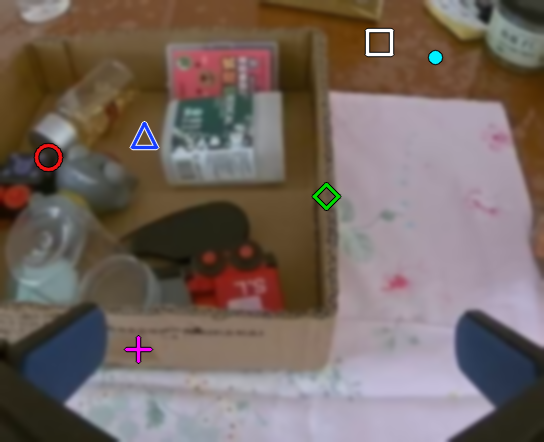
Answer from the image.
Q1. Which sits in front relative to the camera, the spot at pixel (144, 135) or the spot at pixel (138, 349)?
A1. spot at pixel (138, 349)

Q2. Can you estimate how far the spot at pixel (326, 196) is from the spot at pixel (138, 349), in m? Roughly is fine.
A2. 0.13

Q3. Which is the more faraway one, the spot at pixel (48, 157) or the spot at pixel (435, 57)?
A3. spot at pixel (435, 57)

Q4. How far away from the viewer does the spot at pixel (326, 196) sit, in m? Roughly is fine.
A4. 0.30

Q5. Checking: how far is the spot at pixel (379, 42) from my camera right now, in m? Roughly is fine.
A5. 0.51

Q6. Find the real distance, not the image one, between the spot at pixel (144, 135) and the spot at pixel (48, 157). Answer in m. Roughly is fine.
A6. 0.09

